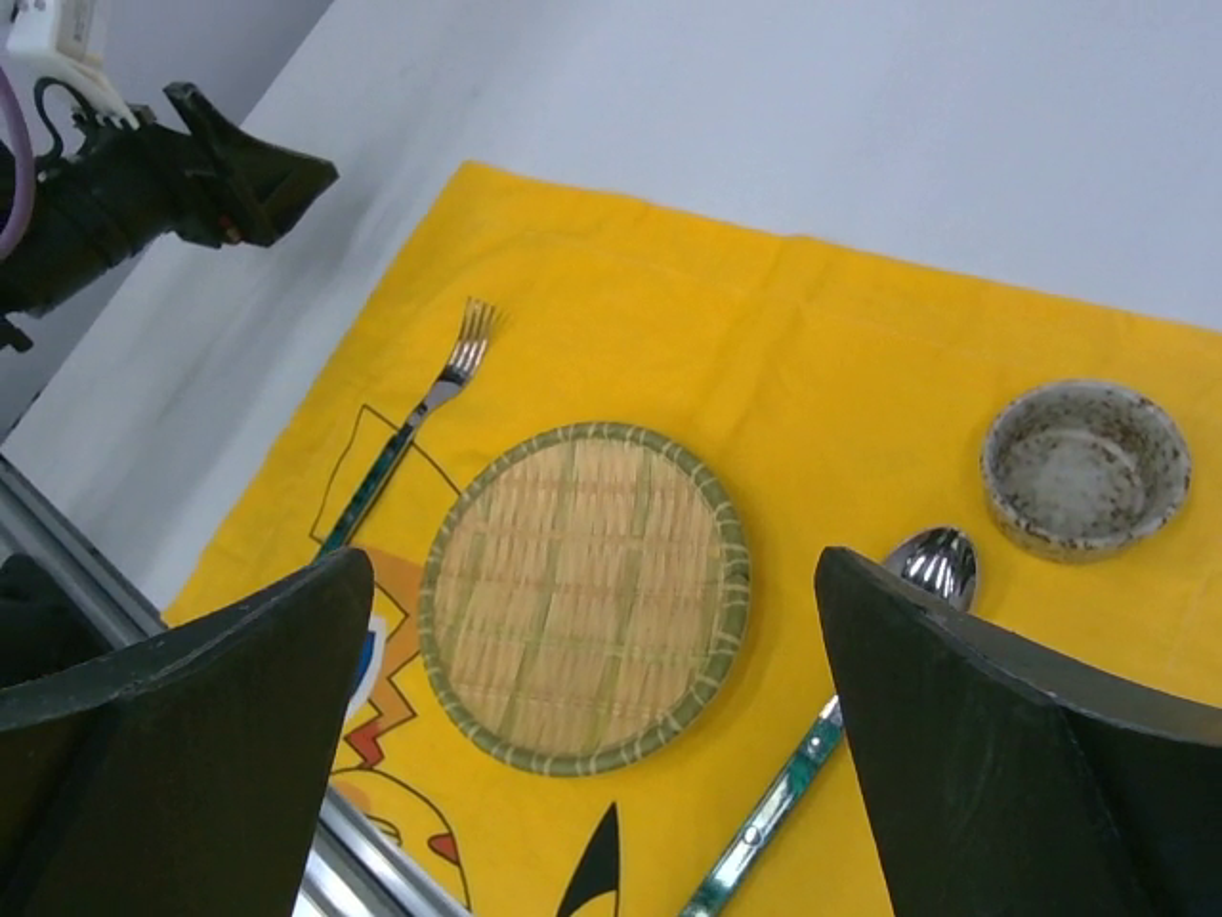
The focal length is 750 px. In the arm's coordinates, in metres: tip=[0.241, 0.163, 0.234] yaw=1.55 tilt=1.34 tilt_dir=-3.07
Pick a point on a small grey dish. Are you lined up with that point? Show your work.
Small grey dish: pixel (1083, 463)
Spot straight below the gripper: (776, 711)
Gap right in the image ≈ 0.145 m
Gap up in the image ≈ 0.095 m
Image right, in the arm's axes = (cos(yaw), sin(yaw)) = (cos(1.55), sin(1.55)) = (0.021, 1.000)
Image up, in the arm's axes = (-sin(yaw), cos(yaw)) = (-1.000, 0.021)
Move = gap right × image right + gap up × image up = 0.145 × (0.021, 1.000) + 0.095 × (-1.000, 0.021) = (-0.092, 0.147) m
New position = tip + move = (0.241, 0.163) + (-0.092, 0.147) = (0.149, 0.310) m
Length of the move = √((-0.092)² + 0.147²) = 0.173 m
Lined up (within 0.02 m)? 0.173 ≥ 0.02, so no
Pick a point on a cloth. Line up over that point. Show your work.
Cloth: pixel (837, 381)
Spot straight below the gripper: (776, 711)
Gap right in the image ≈ 0.049 m
Gap up in the image ≈ 0.160 m
Image right, in the arm's axes = (cos(yaw), sin(yaw)) = (cos(1.55), sin(1.55)) = (0.021, 1.000)
Image up, in the arm's axes = (-sin(yaw), cos(yaw)) = (-1.000, 0.021)
Move = gap right × image right + gap up × image up = 0.049 × (0.021, 1.000) + 0.160 × (-1.000, 0.021) = (-0.159, 0.052) m
New position = tip + move = (0.241, 0.163) + (-0.159, 0.052) = (0.082, 0.215) m
Length of the move = √((-0.159)² + 0.052²) = 0.167 m
Lined up already (within 0.02 m)? 0.167 ≥ 0.02, so no
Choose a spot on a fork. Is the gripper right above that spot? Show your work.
Fork: pixel (464, 362)
Spot straight below the gripper: (776, 711)
Gap right in the image ≈ -0.178 m
Gap up in the image ≈ 0.225 m
Image right, in the arm's axes = (cos(yaw), sin(yaw)) = (cos(1.55), sin(1.55)) = (0.021, 1.000)
Image up, in the arm's axes = (-sin(yaw), cos(yaw)) = (-1.000, 0.021)
Move = gap right × image right + gap up × image up = -0.178 × (0.021, 1.000) + 0.225 × (-1.000, 0.021) = (-0.229, -0.173) m
New position = tip + move = (0.241, 0.163) + (-0.229, -0.173) = (0.012, -0.010) m
Length of the move = √((-0.229)² + (-0.173)²) = 0.287 m
Lined up (within 0.02 m)? 0.287 ≥ 0.02, so no
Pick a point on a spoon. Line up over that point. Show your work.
Spoon: pixel (936, 558)
Spot straight below the gripper: (776, 711)
Gap right in the image ≈ 0.077 m
Gap up in the image ≈ 0.054 m
Image right, in the arm's axes = (cos(yaw), sin(yaw)) = (cos(1.55), sin(1.55)) = (0.021, 1.000)
Image up, in the arm's axes = (-sin(yaw), cos(yaw)) = (-1.000, 0.021)
Move = gap right × image right + gap up × image up = 0.077 × (0.021, 1.000) + 0.054 × (-1.000, 0.021) = (-0.052, 0.078) m
New position = tip + move = (0.241, 0.163) + (-0.052, 0.078) = (0.189, 0.241) m
Length of the move = √((-0.052)² + 0.078²) = 0.094 m
Lined up already (within 0.02 m)? 0.094 ≥ 0.02, so no
